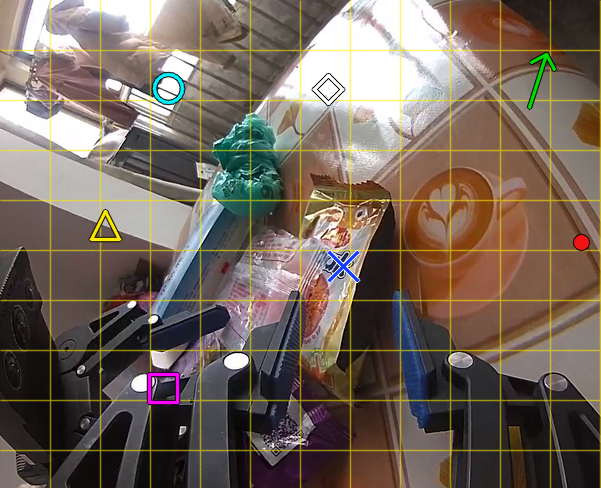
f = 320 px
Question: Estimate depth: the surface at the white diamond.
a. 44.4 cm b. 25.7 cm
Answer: b

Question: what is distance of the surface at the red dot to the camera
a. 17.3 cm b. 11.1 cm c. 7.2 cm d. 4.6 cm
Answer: c

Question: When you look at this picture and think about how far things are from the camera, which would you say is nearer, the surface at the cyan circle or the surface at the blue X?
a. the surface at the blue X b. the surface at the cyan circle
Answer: a

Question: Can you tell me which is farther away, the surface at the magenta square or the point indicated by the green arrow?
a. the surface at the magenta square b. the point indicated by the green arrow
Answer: b

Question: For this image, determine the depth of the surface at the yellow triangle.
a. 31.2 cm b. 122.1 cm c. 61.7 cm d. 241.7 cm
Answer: b

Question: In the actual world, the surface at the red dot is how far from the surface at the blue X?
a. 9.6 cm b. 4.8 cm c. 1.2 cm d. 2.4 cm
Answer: a

